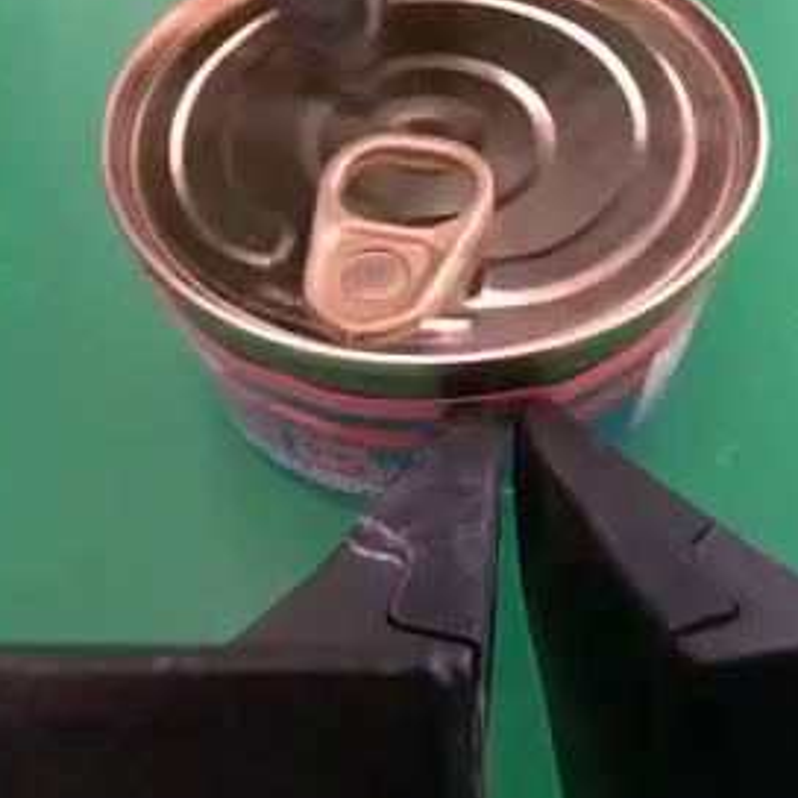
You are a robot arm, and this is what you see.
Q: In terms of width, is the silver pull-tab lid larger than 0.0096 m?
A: Yep.
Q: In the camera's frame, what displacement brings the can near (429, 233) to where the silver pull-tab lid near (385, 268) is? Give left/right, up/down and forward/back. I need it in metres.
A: 0.005 m to the left; 0.004 m down; 0.003 m back.
